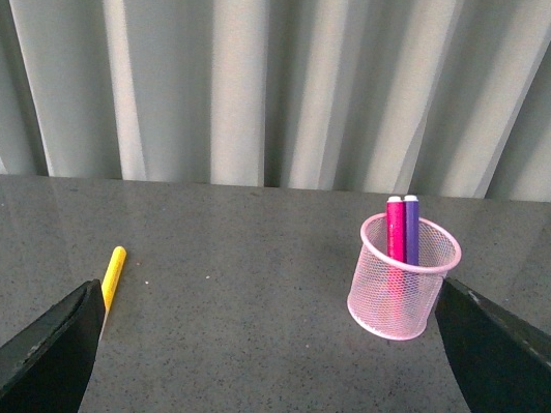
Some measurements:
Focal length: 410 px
**what's the side-to-side gap from the fingers to the yellow marker**
left: 13.3 cm

**How far forward along the gripper's pointing direction does the yellow marker sit relative to the gripper's fingertips?**
26.2 cm

